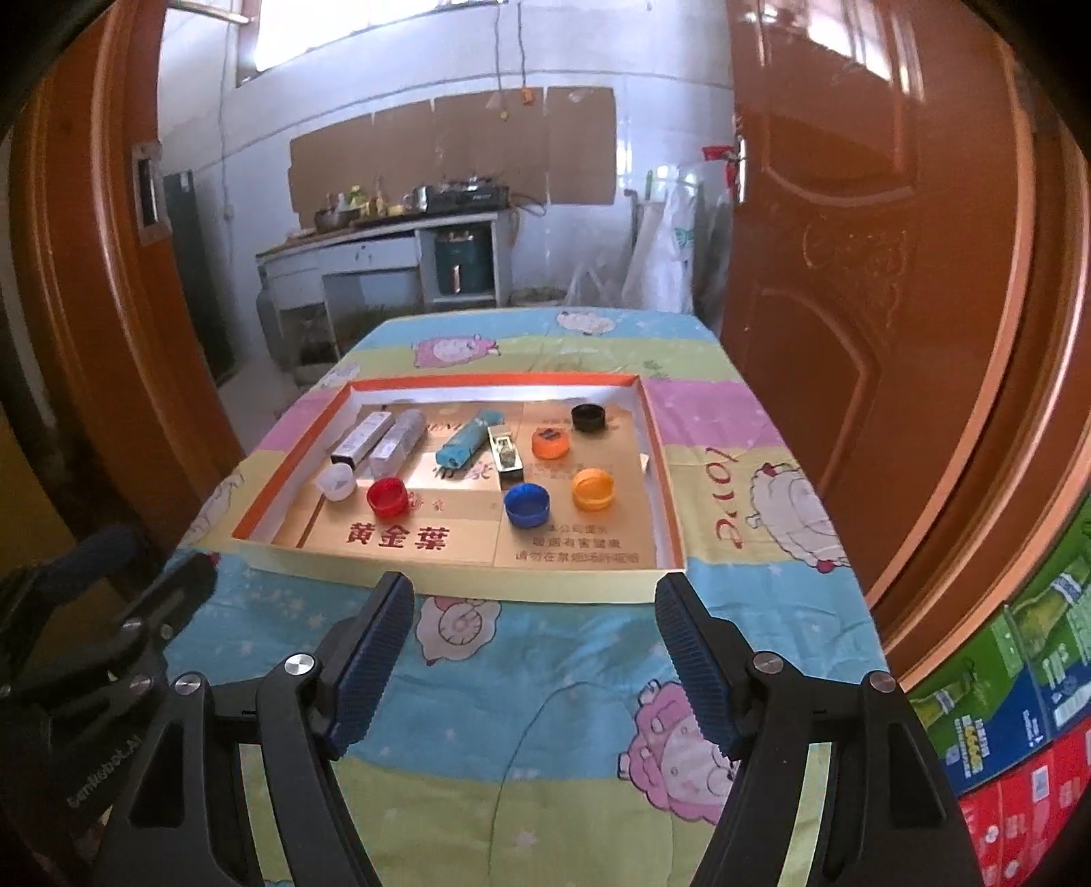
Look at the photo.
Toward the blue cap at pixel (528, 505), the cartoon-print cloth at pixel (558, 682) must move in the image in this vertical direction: up.
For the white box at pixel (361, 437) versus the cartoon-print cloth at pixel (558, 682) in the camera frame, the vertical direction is up.
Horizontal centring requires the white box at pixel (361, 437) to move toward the right.
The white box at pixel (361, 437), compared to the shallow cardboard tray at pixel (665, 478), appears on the left side in the image.
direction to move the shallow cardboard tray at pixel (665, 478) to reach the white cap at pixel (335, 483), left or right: left
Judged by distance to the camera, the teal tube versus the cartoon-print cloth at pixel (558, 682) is farther.
